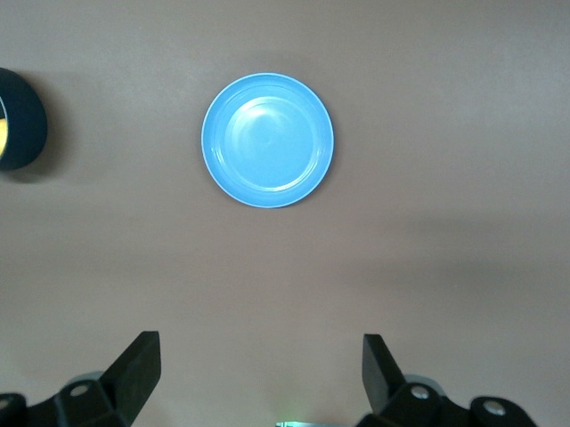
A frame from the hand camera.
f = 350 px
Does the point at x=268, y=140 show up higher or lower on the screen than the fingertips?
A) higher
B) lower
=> A
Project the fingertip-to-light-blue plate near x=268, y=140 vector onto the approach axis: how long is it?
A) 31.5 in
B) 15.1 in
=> B
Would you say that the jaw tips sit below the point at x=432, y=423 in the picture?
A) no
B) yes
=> A
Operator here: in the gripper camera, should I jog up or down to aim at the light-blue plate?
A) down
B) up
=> B
